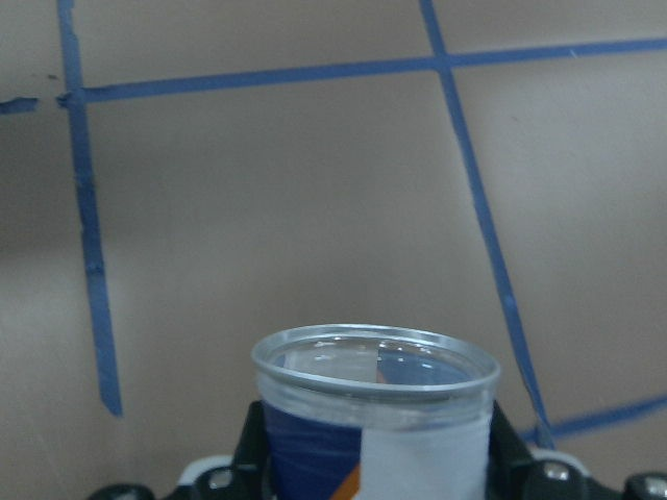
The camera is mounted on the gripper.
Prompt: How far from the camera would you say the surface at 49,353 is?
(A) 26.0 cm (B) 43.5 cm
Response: (A) 26.0 cm

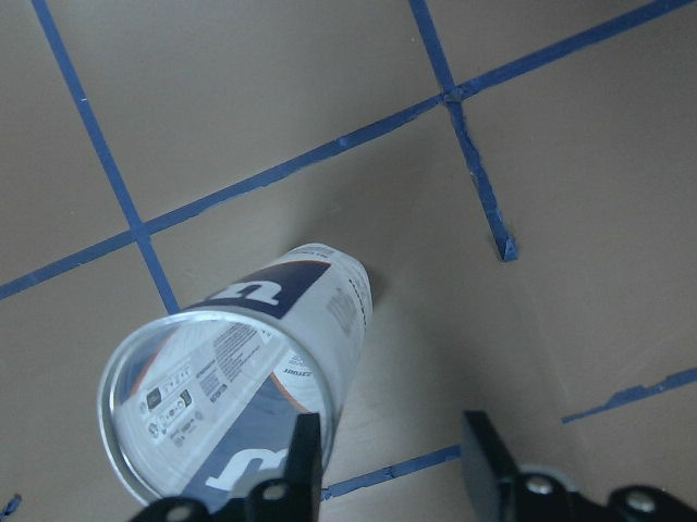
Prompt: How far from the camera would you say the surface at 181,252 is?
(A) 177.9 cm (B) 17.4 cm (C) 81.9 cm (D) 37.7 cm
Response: (D) 37.7 cm

